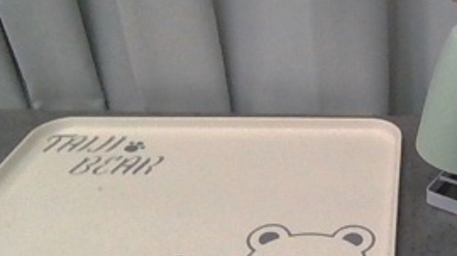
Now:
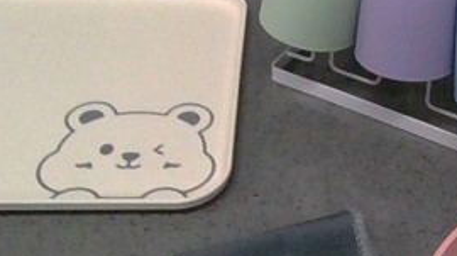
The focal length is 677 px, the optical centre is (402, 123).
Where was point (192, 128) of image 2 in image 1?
[356, 248]
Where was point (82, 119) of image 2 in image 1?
[261, 240]
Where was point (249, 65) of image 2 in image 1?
[406, 189]
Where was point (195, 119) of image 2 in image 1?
[358, 240]
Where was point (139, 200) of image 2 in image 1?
out of view
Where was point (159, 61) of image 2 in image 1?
[326, 187]
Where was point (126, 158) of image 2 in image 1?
out of view
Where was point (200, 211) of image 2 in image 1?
out of view
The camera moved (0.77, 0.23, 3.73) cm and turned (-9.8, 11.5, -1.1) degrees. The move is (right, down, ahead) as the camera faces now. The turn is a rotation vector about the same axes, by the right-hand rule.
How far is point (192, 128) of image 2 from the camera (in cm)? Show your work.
In image 1: (356, 248)
Lens distortion: small
Without the rotation = (356, 248) rotated by (9.8, -11.5, 1.1) degrees = (216, 130)
Shift in x = 216 - 192 = 24 px
Pixels from centre = 216 - 402 = -186 px
Depth = (focal length * move right - pixels from centre * move ahead) / shift = (677 * 0.77 - (-186) * 3.73) / 24 = (521.29 - (-693.78)) / 24 = 1215.07 / 24 = 50.6 cm
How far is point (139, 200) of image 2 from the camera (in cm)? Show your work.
In image 1: out of view, so can't triangulate
Estimated depth ~ 42.9 cm
